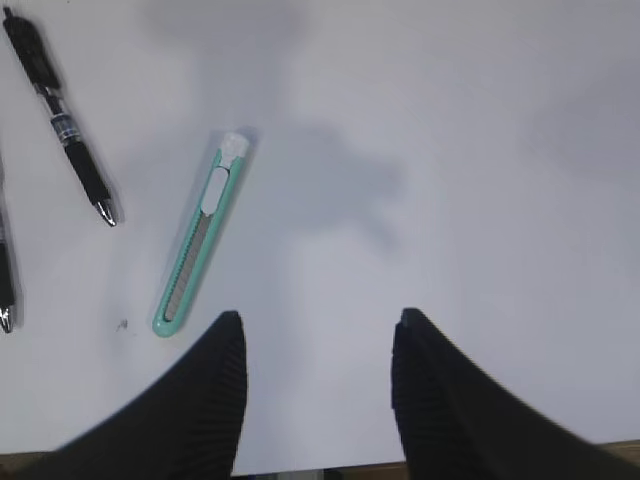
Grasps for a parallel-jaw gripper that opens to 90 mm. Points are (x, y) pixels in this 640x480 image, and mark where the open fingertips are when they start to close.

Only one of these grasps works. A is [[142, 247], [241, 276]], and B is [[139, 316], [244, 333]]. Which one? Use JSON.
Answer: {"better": "A", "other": "off_balance"}

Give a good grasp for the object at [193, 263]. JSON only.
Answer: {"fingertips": [[172, 224], [232, 247]]}

